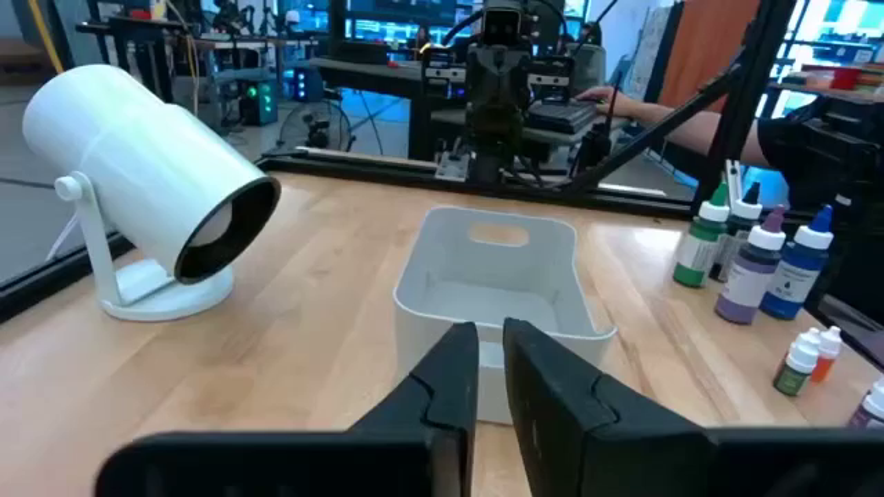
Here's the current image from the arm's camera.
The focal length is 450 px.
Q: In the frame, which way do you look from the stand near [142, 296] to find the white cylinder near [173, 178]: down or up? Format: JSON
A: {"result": "up"}
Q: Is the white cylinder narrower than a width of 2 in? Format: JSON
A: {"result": false}
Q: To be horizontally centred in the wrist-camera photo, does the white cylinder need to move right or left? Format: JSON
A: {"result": "right"}
